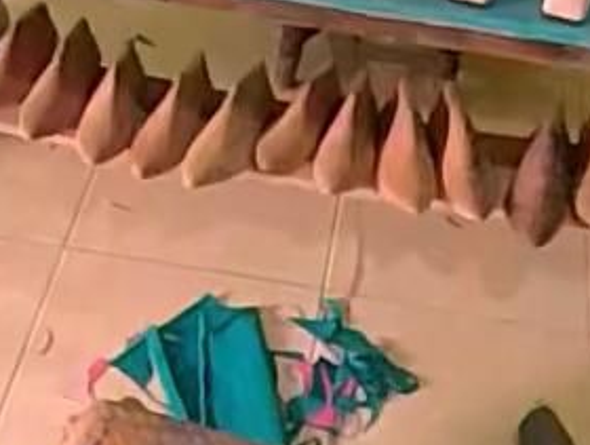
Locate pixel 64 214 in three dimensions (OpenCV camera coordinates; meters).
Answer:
(-0.373, -0.013, 1.919)

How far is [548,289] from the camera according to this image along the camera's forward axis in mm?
1792

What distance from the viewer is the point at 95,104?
1.743 metres

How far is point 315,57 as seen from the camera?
203.8cm

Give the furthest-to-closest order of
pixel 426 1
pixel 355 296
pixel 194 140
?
pixel 355 296 > pixel 194 140 > pixel 426 1

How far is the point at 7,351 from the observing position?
1.725m

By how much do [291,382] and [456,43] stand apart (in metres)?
0.611

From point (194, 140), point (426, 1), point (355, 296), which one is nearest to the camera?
point (426, 1)

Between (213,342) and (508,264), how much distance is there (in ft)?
1.534

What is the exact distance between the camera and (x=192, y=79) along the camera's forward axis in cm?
172.2

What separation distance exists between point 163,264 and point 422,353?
42.6 cm

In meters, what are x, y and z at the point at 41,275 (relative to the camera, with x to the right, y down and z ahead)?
(-0.393, 0.082, 1.834)

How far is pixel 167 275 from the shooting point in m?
1.843

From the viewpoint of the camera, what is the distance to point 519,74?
2051 mm

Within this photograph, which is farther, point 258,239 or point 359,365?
point 258,239

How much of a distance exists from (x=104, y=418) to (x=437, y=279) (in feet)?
2.318

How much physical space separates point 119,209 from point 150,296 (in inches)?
7.40

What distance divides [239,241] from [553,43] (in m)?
0.731

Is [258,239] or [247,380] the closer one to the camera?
[247,380]

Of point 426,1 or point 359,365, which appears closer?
point 426,1

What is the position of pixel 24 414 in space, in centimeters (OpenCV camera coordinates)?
(-36.9, 26.1, 161.2)

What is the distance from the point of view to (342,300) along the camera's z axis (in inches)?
72.73

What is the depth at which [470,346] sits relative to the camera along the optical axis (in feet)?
5.785
